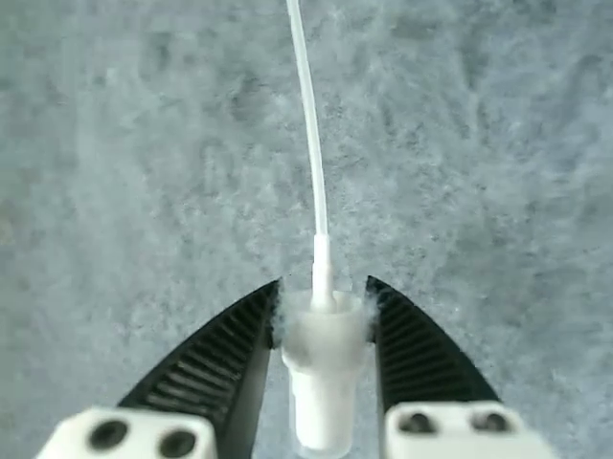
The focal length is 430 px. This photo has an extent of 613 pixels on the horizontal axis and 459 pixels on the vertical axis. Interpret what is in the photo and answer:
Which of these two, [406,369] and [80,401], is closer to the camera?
[406,369]

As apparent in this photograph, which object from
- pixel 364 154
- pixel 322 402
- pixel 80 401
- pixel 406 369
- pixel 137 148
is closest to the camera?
pixel 406 369

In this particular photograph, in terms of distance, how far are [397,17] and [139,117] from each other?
0.104m

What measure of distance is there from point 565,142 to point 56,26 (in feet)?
0.626

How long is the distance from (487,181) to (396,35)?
0.055 m

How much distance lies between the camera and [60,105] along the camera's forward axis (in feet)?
0.598

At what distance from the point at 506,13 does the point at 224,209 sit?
117 millimetres

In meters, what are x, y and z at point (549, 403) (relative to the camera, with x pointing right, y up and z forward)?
(0.091, -0.066, 0.163)

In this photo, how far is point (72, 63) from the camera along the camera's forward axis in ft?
0.572

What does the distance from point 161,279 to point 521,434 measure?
0.160 m

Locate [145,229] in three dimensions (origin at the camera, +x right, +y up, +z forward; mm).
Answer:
(-70, 0, 189)

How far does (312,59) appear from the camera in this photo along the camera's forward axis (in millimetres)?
146

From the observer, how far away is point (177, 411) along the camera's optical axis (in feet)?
0.269

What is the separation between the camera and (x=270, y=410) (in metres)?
0.203

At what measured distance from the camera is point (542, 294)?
0.149m

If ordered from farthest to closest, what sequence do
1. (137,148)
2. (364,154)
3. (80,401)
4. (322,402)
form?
(80,401)
(137,148)
(364,154)
(322,402)

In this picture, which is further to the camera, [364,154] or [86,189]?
[86,189]

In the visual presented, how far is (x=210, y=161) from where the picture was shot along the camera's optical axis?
0.170m

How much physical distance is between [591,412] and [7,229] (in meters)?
0.267

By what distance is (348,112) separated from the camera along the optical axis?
0.149 meters

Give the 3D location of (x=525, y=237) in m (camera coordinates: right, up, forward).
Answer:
(0.073, -0.003, 0.145)

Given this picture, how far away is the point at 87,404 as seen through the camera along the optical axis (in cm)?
23.9

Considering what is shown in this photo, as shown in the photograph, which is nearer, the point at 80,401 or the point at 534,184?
the point at 534,184
